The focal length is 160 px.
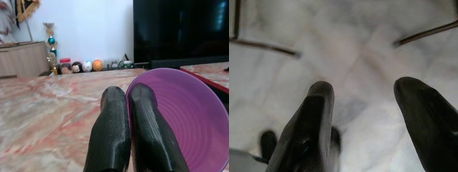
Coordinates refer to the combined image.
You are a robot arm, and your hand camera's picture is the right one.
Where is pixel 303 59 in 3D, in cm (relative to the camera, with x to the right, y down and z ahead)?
(-18.6, -12.2, 72.8)

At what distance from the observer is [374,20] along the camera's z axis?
800 mm

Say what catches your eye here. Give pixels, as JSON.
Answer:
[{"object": "pale marble floor", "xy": [350, 49]}]

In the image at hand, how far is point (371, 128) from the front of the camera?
0.635 meters

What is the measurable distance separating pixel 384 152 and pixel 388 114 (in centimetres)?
15.1

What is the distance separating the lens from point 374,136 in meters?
0.631

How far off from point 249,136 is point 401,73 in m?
0.690

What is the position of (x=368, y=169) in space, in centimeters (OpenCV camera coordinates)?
(9.8, 32.3, 61.6)

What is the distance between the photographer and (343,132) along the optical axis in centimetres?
63.9

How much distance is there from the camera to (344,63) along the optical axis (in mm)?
692

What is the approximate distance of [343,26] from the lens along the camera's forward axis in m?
0.787

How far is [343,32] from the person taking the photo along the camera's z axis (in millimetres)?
772

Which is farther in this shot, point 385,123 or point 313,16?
point 313,16

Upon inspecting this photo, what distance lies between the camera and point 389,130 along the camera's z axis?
2.070ft

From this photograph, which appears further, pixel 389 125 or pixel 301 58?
pixel 301 58

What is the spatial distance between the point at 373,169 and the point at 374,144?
0.092 m

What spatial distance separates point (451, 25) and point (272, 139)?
888 mm

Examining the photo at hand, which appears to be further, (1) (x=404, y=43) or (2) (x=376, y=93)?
(1) (x=404, y=43)
